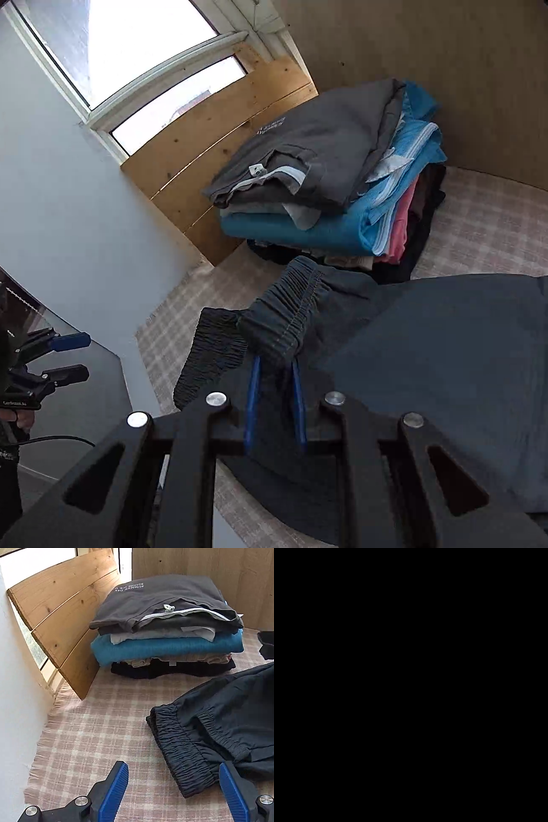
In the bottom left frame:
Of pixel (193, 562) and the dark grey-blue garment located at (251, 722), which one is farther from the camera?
Pixel (193, 562)
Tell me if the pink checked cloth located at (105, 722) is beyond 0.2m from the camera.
Yep
